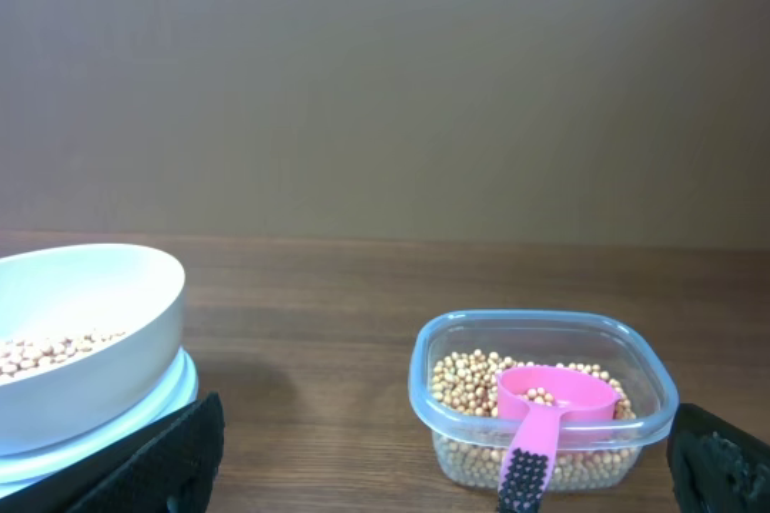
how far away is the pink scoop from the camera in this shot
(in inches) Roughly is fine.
Roughly 12 in
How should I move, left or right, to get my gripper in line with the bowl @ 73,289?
Left
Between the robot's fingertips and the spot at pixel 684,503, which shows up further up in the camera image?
The robot's fingertips
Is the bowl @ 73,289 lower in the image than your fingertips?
No
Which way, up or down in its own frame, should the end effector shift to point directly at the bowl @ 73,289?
Down
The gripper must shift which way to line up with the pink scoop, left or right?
Right
